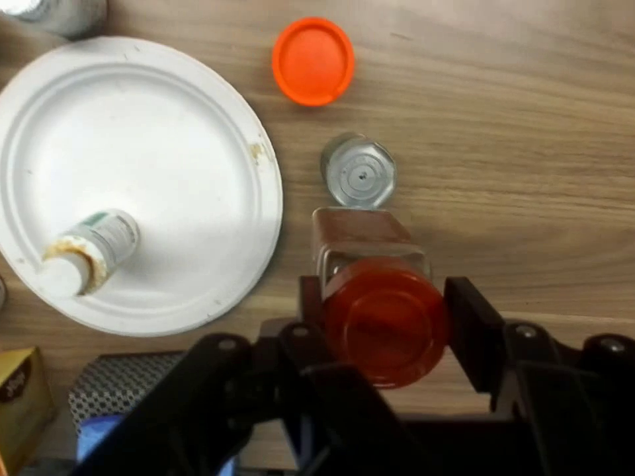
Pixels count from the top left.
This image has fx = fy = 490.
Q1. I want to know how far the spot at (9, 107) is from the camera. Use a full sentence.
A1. The distance between the camera and the spot at (9, 107) comes out to 32.7 centimetres.

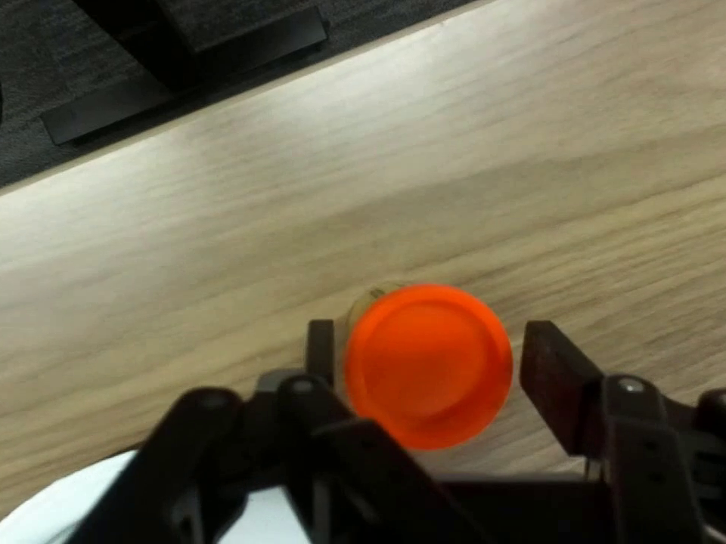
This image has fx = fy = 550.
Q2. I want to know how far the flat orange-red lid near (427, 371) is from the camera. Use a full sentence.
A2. The distance between the camera and the flat orange-red lid near (427, 371) comes out to 17.0 centimetres.

